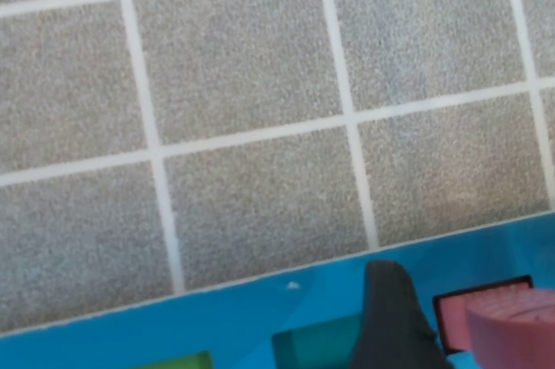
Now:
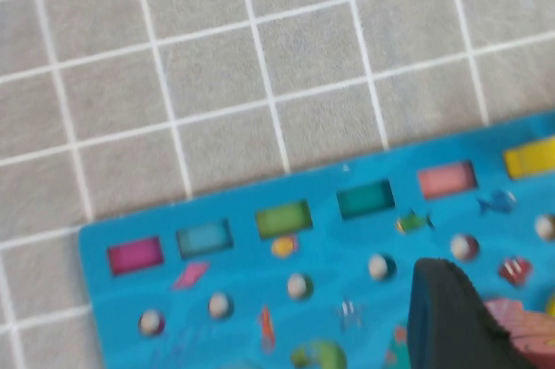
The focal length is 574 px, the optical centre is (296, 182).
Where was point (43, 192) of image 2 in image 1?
out of view
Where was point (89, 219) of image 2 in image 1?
out of view
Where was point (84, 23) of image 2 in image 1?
out of view
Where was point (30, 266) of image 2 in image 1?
out of view
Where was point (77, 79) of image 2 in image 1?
out of view
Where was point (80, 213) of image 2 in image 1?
out of view
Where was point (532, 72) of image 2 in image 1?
out of view
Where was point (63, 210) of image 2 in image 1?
out of view
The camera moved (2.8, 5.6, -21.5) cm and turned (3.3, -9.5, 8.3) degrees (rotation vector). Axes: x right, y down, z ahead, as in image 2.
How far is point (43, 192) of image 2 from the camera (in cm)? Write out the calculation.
In image 1: out of view, so can't triangulate
Depth: about 35.2 cm
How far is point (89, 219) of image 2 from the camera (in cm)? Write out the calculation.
In image 1: out of view, so can't triangulate
Depth: about 34.8 cm
